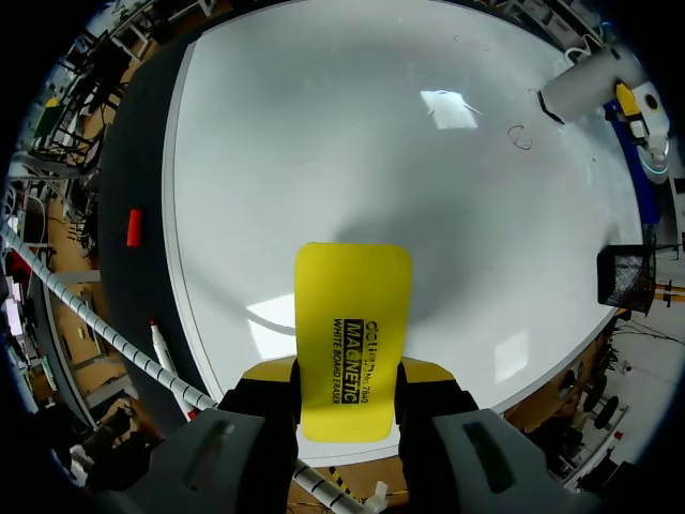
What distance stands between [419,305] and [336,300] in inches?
3.48

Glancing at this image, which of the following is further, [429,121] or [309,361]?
[429,121]

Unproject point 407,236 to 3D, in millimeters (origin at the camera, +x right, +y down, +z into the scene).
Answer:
(41, -18, 155)

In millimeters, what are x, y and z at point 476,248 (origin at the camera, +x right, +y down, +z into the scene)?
(100, -10, 155)

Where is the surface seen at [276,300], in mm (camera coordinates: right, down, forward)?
(-51, 27, 154)

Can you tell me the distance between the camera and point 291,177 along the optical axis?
6.02 inches

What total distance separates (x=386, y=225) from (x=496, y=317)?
0.121 metres

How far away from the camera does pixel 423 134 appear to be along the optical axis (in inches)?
6.04

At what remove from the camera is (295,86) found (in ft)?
0.497

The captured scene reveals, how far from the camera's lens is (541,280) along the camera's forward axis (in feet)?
0.515

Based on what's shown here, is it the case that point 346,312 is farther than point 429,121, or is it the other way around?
point 429,121

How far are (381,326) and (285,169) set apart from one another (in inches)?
5.08

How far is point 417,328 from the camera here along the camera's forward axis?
0.156 metres

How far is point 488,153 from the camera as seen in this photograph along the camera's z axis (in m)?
0.154

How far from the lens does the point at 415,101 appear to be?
153mm

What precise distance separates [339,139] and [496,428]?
187mm

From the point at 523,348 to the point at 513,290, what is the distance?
0.215 ft

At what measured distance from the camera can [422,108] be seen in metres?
0.153

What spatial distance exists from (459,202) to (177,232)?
0.770 feet

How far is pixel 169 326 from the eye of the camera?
0.158 meters

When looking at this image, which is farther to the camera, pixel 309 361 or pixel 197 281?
pixel 197 281
